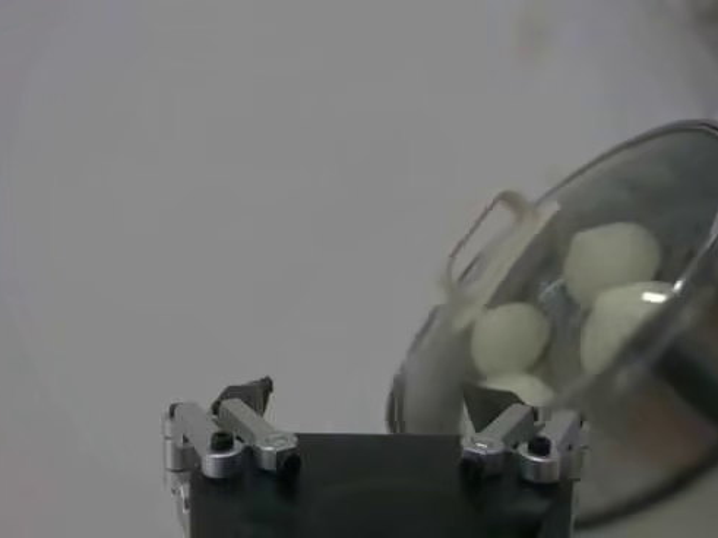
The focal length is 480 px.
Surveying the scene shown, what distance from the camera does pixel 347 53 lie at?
666 mm

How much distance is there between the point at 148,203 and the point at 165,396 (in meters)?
0.236

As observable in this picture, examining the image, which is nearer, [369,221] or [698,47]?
[369,221]

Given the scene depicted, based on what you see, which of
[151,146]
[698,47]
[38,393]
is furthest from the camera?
[698,47]

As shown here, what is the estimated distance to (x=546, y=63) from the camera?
28.68 inches

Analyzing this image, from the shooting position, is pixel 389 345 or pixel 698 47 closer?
pixel 389 345

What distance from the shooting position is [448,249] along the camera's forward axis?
0.677 m

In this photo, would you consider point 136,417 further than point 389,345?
No

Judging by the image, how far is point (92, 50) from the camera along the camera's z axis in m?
0.589

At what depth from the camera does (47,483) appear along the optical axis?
0.534m

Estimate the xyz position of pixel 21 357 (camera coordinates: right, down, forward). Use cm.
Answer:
(-38.5, 10.1, 53.4)

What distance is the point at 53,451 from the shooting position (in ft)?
1.763

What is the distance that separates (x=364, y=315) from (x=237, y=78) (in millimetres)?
354

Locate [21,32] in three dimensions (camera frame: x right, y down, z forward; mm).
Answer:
(-409, -285, 568)

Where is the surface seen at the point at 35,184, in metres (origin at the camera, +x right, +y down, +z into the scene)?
(-0.383, -0.099, 0.557)

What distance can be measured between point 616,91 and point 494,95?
0.205m

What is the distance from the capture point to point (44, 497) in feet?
1.747

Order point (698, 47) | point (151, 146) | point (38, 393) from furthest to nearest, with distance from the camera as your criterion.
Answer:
point (698, 47)
point (151, 146)
point (38, 393)

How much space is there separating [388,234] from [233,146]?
23.4 centimetres

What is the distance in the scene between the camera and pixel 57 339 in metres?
0.545

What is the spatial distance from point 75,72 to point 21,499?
50.5cm

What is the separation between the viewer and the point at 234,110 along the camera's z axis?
624 millimetres

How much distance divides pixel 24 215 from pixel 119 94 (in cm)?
18.6
